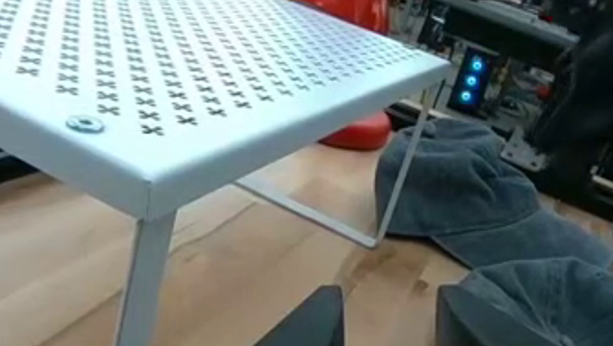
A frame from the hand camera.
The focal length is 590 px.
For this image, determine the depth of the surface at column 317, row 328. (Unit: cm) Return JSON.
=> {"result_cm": 8.4}
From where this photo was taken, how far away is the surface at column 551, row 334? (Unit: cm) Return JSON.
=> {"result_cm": 37.3}
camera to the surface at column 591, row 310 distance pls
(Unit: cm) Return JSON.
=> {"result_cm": 38.8}
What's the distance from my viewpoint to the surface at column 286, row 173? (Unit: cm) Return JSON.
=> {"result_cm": 57.8}
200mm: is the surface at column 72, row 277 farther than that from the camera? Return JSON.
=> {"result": true}
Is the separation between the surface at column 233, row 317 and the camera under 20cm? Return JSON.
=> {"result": false}
